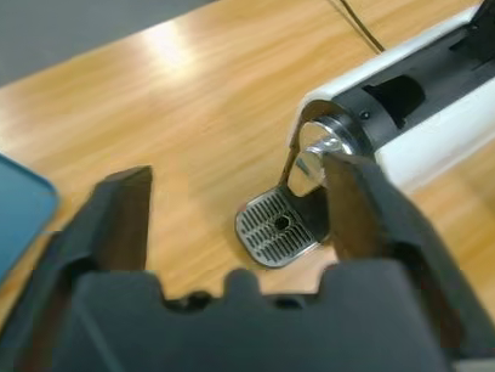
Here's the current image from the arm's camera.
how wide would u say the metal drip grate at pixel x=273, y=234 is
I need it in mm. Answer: 69 mm
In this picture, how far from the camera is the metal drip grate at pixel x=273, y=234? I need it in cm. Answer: 41.2 cm
